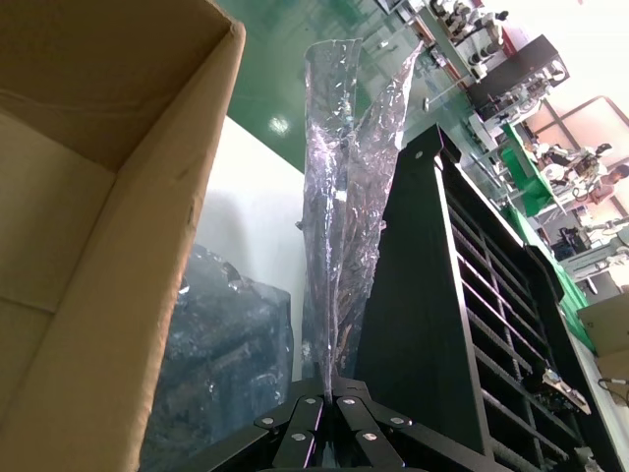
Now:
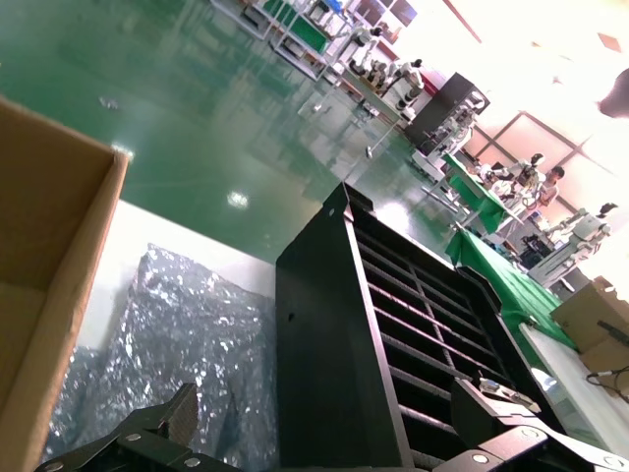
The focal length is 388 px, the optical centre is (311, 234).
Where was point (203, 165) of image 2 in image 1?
[258, 81]
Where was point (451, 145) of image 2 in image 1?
[514, 114]
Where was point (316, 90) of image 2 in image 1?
[386, 25]
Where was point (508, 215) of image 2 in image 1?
[553, 202]
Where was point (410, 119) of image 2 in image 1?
[479, 77]
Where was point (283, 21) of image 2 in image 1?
out of view
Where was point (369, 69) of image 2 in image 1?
[450, 11]
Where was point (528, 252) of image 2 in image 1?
[561, 244]
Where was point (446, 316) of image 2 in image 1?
[508, 293]
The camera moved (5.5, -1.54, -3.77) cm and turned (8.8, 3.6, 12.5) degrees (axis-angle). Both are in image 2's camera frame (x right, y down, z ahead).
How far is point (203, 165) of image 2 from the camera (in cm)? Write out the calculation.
Same point in image 1: (258, 81)
Lens distortion: small
Corrected for the turn = (258, 81) rotated by (-8.8, -3.6, -12.5) degrees = (211, 161)
Shift in x = 211 - 203 = 8 px, too small to triangulate
Estimated depth ≈ 219.4 cm
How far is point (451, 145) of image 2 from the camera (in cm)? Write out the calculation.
Same point in image 1: (514, 114)
Lens distortion: small
Corrected for the turn = (514, 114) rotated by (-8.8, -3.6, -12.5) degrees = (454, 144)
Shift in x = 454 - 451 = 3 px, too small to triangulate
Estimated depth ≈ 641.9 cm
